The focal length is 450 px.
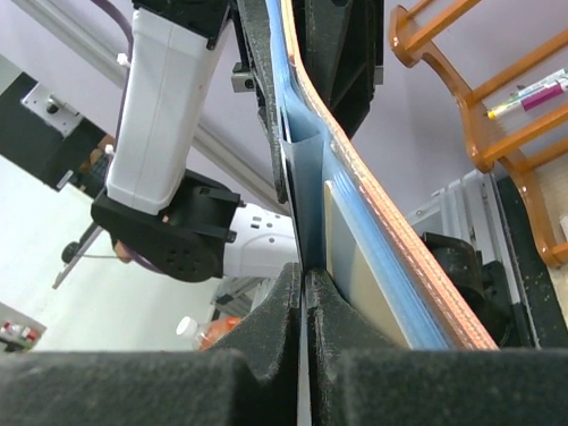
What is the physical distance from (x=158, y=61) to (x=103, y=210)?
152 millimetres

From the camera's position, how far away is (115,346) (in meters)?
2.561

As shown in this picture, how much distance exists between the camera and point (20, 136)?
1.066m

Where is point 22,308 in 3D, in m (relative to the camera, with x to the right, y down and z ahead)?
(-1.373, 0.503, 2.375)

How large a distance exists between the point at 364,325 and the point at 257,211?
37.1cm

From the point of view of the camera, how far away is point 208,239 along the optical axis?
0.421 m

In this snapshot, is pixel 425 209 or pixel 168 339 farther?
pixel 168 339

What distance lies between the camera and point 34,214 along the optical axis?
254.2 centimetres

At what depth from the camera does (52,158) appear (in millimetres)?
1099

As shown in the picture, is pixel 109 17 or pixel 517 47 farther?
pixel 109 17

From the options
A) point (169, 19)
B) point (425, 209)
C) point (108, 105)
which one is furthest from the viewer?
point (108, 105)

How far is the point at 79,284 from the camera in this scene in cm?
255.6

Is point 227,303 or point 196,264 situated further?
point 227,303

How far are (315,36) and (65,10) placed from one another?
59.3 centimetres

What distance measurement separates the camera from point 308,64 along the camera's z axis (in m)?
0.177

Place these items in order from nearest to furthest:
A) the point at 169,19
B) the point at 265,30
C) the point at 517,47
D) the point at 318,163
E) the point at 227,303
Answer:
the point at 318,163
the point at 265,30
the point at 169,19
the point at 517,47
the point at 227,303

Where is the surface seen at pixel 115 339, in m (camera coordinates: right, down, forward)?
(-0.965, 0.724, 2.570)

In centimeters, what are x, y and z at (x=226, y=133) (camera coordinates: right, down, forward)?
(-9.3, -12.9, 72.8)

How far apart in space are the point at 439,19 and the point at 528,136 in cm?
14.4

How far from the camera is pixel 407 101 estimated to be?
25.31 inches

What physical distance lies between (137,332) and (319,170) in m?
2.757

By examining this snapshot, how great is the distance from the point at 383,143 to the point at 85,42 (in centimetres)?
45.8

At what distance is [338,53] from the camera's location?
17.7 cm
